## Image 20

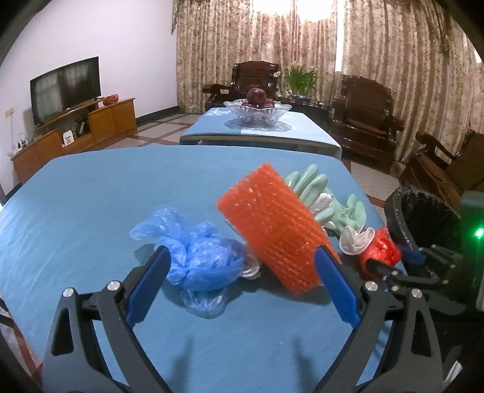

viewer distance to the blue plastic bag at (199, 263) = 16 centimeters
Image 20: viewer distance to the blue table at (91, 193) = 32 centimeters
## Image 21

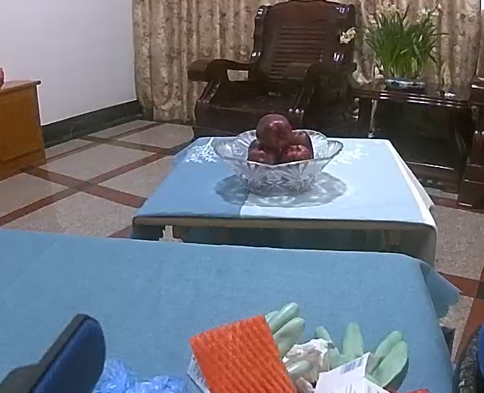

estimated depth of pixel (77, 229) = 198 centimeters
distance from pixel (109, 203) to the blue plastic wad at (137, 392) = 198 centimeters
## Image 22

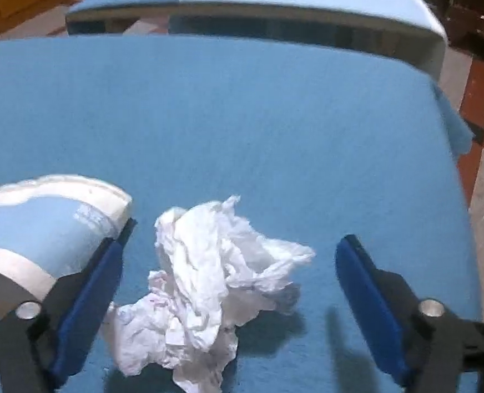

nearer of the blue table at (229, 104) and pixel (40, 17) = the blue table at (229, 104)
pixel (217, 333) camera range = 10 centimeters
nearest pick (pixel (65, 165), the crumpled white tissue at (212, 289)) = the crumpled white tissue at (212, 289)
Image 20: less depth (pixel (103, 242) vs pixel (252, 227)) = pixel (252, 227)
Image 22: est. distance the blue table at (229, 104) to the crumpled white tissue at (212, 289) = 17 centimeters
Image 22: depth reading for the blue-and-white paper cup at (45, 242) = 12 centimeters
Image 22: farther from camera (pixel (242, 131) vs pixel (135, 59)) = pixel (135, 59)
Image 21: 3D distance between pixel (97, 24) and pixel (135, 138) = 114 centimeters
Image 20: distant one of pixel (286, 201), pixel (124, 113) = pixel (124, 113)
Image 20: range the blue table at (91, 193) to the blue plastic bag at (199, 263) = 35 centimeters
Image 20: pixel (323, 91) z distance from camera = 211 centimeters
